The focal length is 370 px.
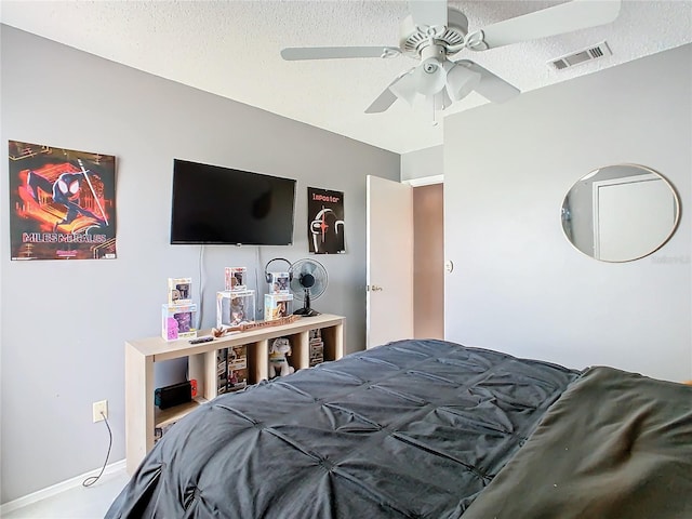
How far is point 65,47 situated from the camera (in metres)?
2.03

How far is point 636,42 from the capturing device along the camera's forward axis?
205cm

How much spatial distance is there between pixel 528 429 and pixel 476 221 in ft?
7.15

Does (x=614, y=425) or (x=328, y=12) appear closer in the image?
(x=614, y=425)

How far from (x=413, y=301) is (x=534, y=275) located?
1.79 meters

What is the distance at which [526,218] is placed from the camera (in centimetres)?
276

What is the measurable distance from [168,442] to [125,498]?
254 mm

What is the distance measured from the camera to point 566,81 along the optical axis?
2539 millimetres

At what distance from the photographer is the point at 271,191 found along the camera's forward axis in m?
2.84

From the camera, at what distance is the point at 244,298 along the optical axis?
2553mm

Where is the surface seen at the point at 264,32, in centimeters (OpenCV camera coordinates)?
(-43, -118, 191)

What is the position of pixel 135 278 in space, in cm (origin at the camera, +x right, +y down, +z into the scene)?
(-132, 12, 229)

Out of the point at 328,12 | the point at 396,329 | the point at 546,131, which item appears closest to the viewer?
the point at 328,12

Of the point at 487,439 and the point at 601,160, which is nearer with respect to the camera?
the point at 487,439

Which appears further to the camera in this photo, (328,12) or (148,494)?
(328,12)

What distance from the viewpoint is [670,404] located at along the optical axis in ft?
3.89

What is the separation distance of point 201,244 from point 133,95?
1004 millimetres

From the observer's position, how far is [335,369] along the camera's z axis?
1606 mm

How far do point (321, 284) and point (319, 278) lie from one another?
6 centimetres

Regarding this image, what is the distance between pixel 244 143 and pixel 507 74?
75.9 inches

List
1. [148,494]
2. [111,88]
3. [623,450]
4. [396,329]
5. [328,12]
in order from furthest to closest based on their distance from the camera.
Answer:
[396,329] > [111,88] > [328,12] > [148,494] > [623,450]

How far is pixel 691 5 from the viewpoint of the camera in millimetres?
1723

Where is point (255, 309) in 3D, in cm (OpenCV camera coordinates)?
(-71, 40, 288)
